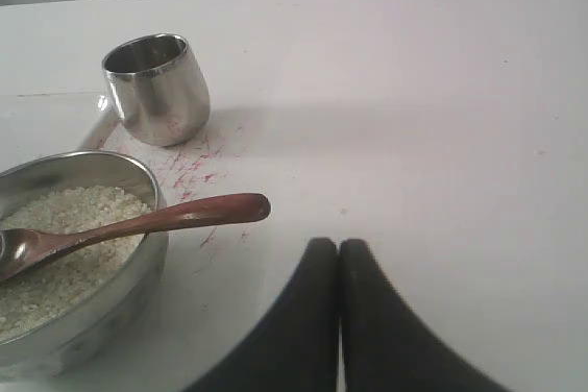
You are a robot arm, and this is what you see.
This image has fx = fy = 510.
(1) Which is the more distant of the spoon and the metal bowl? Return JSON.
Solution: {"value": "spoon"}
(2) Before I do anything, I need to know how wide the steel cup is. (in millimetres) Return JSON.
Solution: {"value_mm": 74}
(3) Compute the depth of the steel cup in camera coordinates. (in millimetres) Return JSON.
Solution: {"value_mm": 404}
